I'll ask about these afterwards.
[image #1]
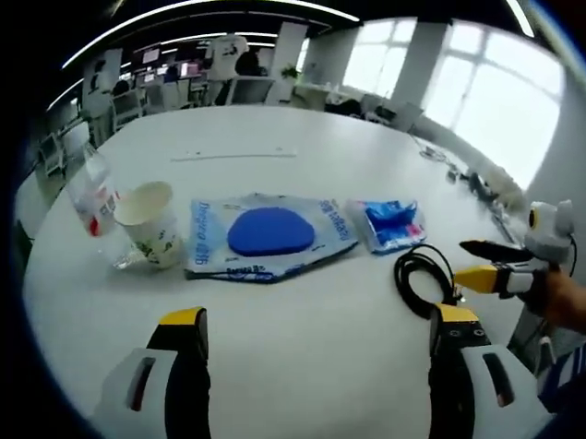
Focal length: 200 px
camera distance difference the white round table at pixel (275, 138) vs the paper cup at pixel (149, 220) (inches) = 14.5
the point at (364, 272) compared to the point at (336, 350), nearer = point at (336, 350)
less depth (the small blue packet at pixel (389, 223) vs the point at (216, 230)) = point at (216, 230)
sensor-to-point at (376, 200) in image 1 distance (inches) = 14.2
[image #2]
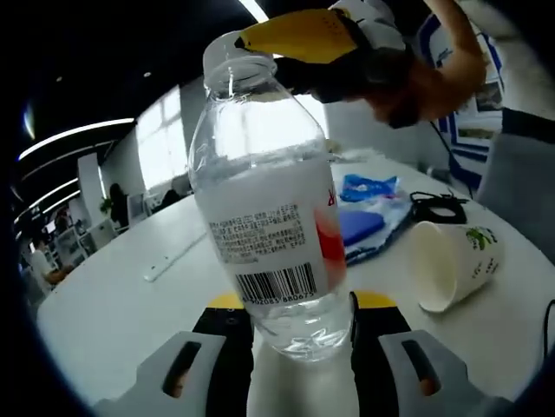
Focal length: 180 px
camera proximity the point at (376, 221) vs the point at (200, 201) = point at (200, 201)
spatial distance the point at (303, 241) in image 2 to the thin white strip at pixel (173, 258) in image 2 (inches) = 12.1
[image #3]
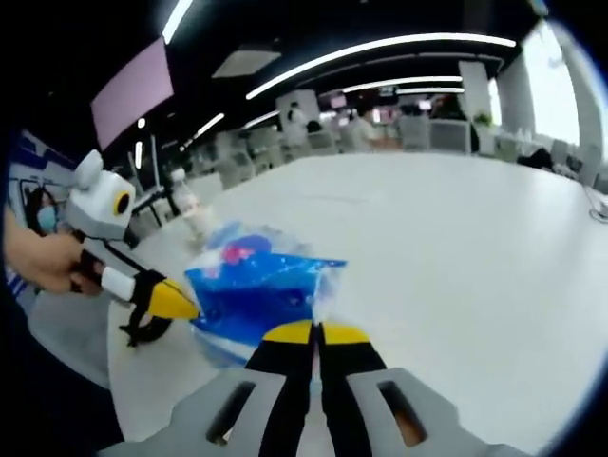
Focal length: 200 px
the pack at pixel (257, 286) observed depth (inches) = 5.3
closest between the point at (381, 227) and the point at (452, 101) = point at (381, 227)
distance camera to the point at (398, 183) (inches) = 19.0
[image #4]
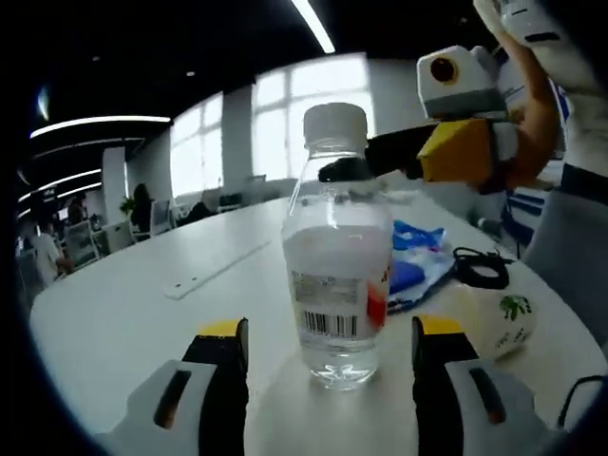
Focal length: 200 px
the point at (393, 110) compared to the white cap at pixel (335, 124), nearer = white cap at pixel (335, 124)
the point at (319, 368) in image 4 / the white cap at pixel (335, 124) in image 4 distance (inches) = 5.3
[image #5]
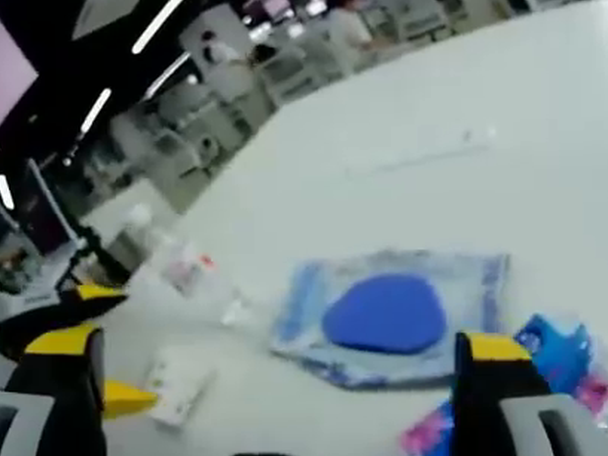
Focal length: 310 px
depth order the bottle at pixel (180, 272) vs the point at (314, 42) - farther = point at (314, 42)
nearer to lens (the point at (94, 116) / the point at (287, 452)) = point at (287, 452)
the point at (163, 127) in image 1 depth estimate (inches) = 21.0
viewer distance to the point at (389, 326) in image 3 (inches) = 6.4
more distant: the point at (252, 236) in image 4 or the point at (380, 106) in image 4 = point at (380, 106) in image 4
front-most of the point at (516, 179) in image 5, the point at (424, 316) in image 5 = point at (424, 316) in image 5
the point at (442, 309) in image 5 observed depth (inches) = 8.9
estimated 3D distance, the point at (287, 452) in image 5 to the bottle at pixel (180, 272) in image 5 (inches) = 8.5
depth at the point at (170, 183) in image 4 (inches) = 128.0
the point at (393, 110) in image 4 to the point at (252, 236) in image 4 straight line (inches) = 90.2
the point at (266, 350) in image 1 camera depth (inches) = 5.9
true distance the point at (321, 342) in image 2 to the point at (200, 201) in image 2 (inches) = 3.7
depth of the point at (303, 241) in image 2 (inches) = 2.6
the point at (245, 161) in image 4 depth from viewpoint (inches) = 107.3
